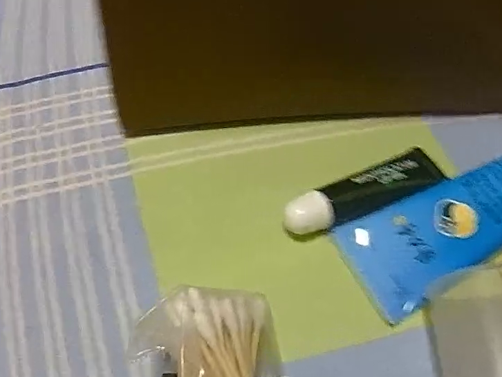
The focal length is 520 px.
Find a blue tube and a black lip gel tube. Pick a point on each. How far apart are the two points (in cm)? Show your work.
Blue tube: at (449, 226), depth: about 19.0 cm
Black lip gel tube: at (407, 173), depth: about 20.5 cm
Difference in the image plane: about 2.6 cm
Depth difference = 20.5 - 19.0 = 1.5 cm
Straight-line distance = sqrt(difference in the image plane^2 + depth difference^2) = sqrt(2.6^2 + 1.5^2) = 3.0 cm
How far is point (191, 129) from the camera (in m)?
0.221
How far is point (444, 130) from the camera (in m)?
0.229
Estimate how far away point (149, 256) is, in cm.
19.1
